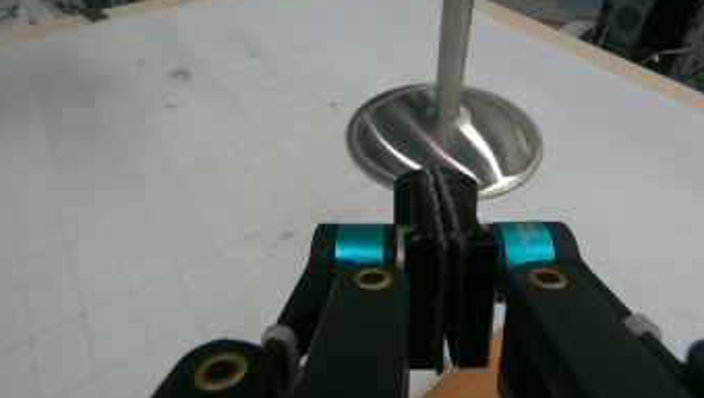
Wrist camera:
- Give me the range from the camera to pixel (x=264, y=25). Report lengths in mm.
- 506 mm
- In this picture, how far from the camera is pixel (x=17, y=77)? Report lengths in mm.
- 437 mm
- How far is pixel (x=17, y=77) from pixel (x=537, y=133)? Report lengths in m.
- 0.468 m
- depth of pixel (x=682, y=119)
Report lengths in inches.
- 13.5 in
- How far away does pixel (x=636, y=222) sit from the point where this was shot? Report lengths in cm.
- 26.6 cm
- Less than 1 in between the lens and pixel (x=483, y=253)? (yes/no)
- no
